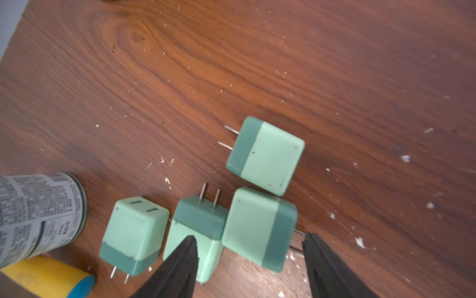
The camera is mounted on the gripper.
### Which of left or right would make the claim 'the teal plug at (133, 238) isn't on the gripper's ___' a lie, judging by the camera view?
left

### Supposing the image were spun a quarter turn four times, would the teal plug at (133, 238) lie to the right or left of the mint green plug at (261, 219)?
left

